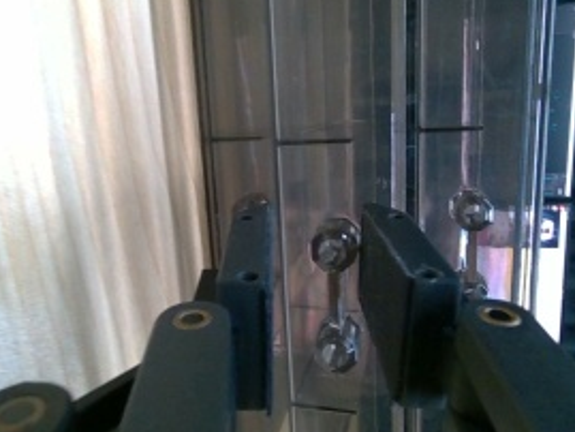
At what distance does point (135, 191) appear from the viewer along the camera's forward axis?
4.80 inches

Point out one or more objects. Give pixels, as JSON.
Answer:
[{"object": "small metal drawer handle", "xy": [336, 296]}]

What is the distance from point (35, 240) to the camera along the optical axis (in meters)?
0.09

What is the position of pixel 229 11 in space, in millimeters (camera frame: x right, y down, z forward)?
(-18, -65, 147)

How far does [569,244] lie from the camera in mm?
1608

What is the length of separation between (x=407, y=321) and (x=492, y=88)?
0.07 m

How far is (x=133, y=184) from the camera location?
120mm

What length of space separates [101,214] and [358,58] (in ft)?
0.27

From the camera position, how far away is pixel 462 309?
0.234ft

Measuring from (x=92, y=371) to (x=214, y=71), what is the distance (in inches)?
3.82

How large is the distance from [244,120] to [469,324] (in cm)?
10.5

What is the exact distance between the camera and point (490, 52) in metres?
0.12

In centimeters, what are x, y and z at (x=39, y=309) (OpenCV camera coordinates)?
(-4.9, 1.8, 9.1)

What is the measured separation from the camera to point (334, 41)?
131 millimetres

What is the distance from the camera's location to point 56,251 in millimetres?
95

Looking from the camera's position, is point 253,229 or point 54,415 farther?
point 253,229

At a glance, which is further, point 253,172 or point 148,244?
point 253,172

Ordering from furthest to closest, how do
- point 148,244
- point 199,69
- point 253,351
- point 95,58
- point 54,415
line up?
1. point 199,69
2. point 148,244
3. point 95,58
4. point 253,351
5. point 54,415
